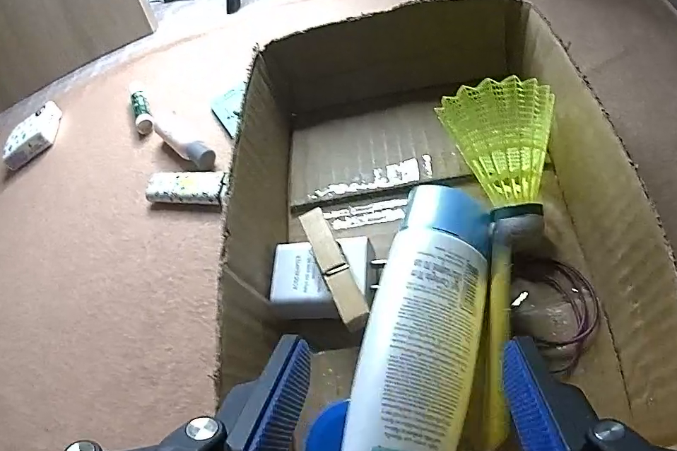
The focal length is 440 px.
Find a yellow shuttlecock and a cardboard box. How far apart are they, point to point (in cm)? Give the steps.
Yellow shuttlecock: at (498, 126), depth ≈ 20.0 cm
Cardboard box: at (340, 129), depth ≈ 26.8 cm
Offset in the image plane ≈ 8.6 cm
Depth offset = 26.8 - 20.0 = 6.8 cm
Total distance = √(offset in the image plane² + depth offset²) = √(8.6² + 6.8²) = 11.0 cm
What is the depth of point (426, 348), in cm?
15.7
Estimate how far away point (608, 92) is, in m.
0.264
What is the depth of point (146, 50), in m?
0.392
